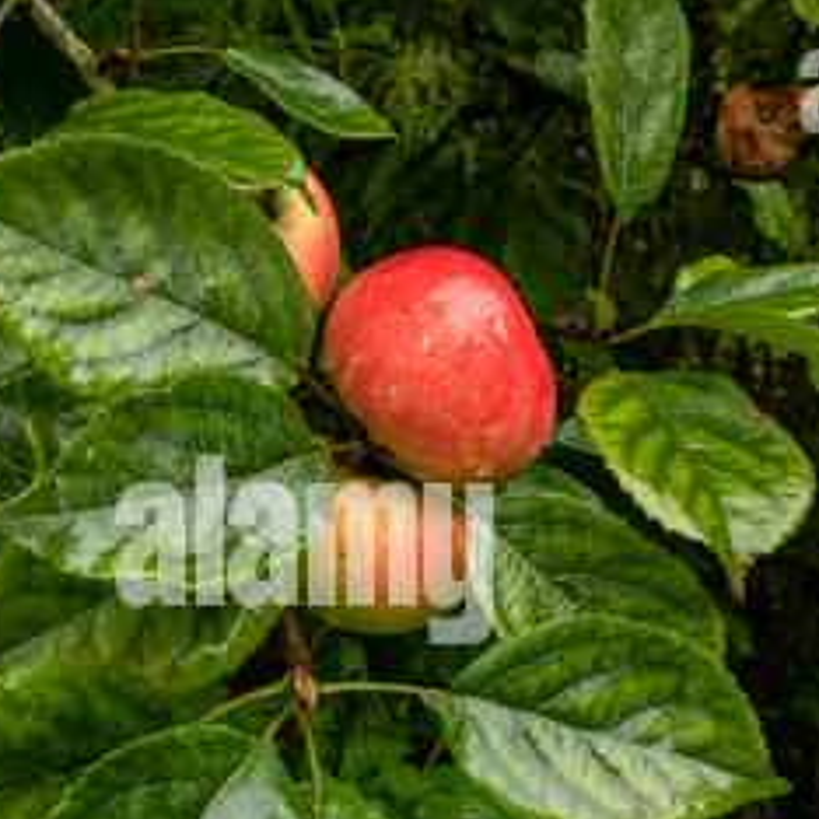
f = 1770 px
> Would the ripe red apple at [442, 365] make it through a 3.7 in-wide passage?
yes
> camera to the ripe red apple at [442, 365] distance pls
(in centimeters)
46.0
